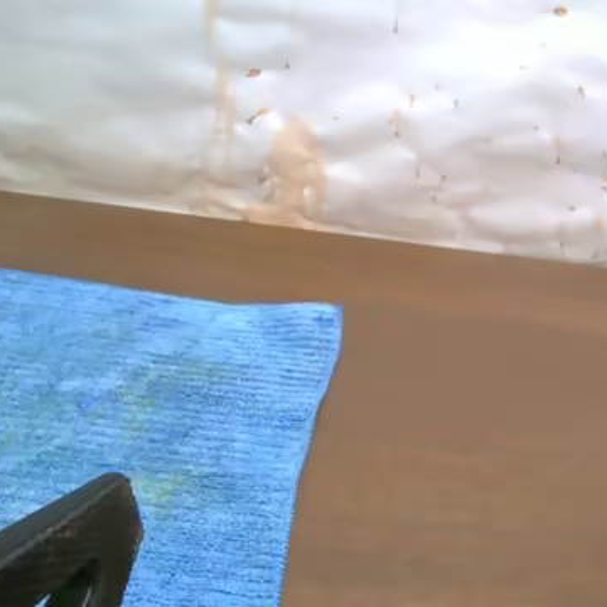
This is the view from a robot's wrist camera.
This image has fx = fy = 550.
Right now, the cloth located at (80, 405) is 12 inches from the gripper tips.
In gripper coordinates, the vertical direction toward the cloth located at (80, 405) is down.
